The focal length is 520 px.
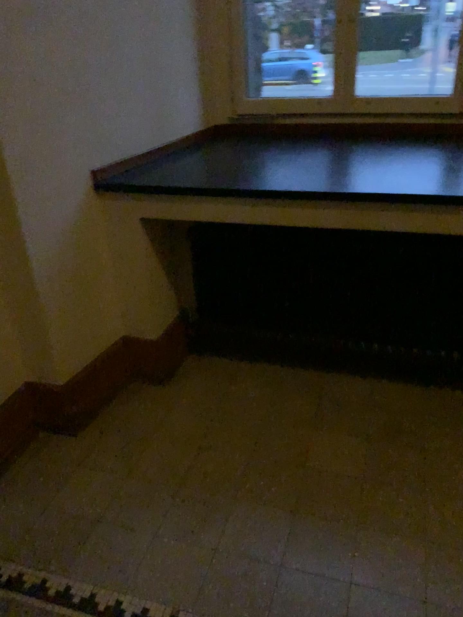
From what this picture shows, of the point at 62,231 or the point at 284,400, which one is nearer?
the point at 62,231

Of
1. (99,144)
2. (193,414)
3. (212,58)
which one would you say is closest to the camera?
(99,144)

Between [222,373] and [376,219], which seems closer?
[376,219]

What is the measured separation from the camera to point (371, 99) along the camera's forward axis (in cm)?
246

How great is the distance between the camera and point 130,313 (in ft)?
7.31

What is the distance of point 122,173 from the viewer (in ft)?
6.74

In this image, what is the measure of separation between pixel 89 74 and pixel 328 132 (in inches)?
49.8

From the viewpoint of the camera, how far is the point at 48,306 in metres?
1.86

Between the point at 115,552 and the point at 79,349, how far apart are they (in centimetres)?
80

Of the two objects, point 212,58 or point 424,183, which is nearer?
point 424,183

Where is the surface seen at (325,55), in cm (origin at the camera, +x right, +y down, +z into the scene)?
(45, -117, 245)

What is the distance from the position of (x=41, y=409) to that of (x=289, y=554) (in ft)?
3.60

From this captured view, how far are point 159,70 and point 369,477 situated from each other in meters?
1.86

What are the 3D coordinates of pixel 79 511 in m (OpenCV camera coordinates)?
(-0.50, 0.69, 1.71)

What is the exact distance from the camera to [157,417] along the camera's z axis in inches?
83.4

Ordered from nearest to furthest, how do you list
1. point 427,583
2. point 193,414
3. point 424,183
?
point 427,583, point 424,183, point 193,414

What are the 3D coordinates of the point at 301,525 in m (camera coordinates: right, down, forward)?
(0.22, 0.70, 1.62)

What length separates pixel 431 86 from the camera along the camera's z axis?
2.36 m

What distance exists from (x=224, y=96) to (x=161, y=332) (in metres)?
1.29

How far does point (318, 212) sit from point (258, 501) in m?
0.99

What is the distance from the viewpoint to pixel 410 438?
1932mm

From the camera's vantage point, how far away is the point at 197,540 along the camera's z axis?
159cm

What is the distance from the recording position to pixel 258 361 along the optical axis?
2.44 meters
